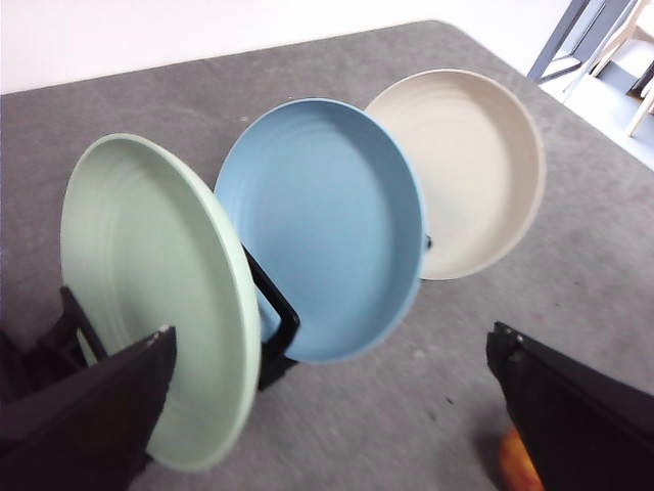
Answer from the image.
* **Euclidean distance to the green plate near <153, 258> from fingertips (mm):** 217
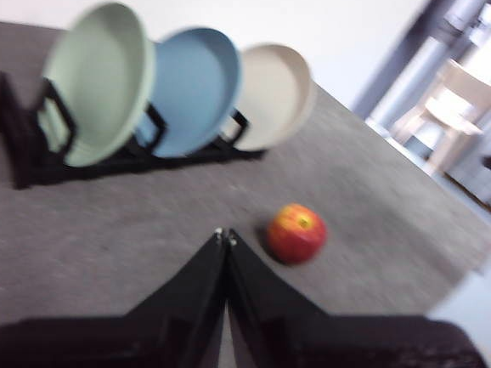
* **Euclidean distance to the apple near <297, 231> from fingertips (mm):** 358
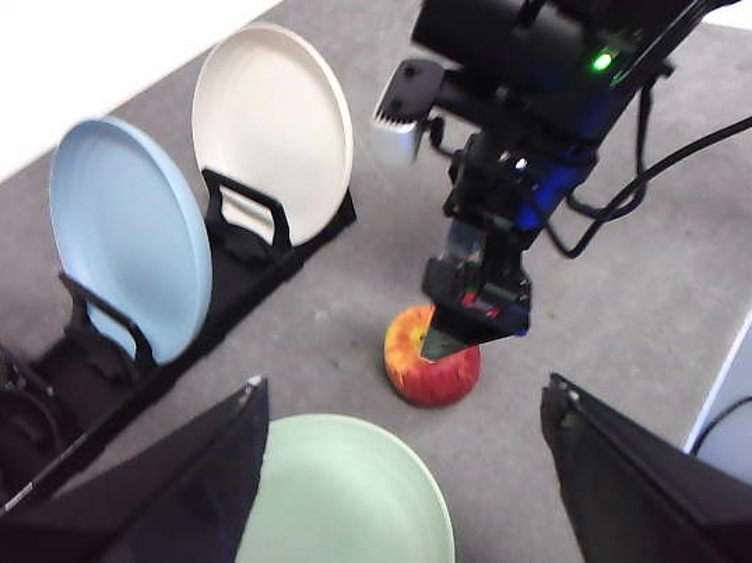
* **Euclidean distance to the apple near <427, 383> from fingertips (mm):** 311
